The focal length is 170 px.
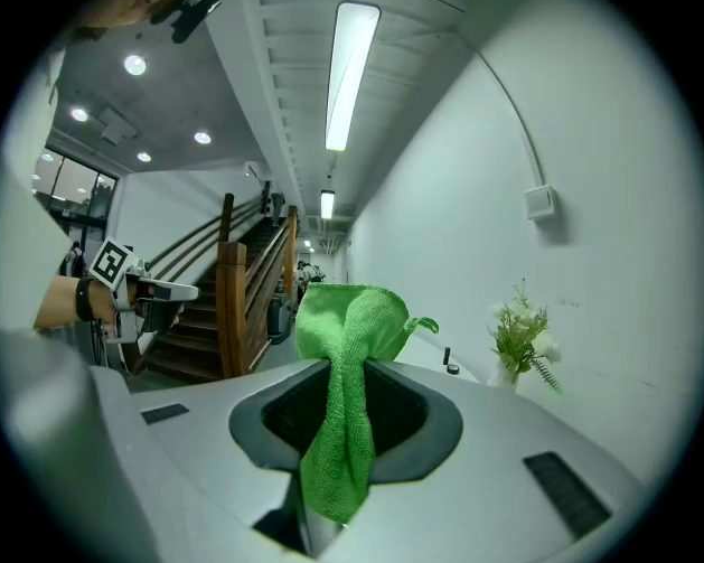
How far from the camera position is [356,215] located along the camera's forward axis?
3.17 m

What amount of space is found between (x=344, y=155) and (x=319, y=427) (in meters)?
2.37

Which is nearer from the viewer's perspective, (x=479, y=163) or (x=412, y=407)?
(x=412, y=407)

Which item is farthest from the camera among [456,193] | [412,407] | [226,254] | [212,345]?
[212,345]

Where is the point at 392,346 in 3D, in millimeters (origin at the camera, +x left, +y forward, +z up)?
(-29, 118, -47)

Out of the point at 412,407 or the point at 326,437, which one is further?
the point at 326,437

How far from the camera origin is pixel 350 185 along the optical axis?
255.8cm

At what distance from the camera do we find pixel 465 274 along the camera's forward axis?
2.095 ft

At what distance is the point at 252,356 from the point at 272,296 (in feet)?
3.16

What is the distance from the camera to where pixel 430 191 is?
2.840 ft

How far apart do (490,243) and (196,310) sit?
2.71 meters

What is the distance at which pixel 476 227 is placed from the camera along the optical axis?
1.868ft

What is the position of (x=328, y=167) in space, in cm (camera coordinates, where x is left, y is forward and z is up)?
(32.2, 206.0, 157.3)

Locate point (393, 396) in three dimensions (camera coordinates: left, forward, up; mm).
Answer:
(-21, 73, -57)

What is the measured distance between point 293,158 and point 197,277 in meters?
2.28

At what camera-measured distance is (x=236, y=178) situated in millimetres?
2913

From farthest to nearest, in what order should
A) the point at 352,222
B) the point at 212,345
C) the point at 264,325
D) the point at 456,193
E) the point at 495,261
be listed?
the point at 352,222 > the point at 264,325 > the point at 212,345 > the point at 456,193 > the point at 495,261

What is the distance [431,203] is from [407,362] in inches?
33.01

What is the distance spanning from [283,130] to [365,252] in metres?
1.81

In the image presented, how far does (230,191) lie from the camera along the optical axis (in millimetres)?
2813

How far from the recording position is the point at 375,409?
0.278ft

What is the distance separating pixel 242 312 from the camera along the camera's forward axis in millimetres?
1089
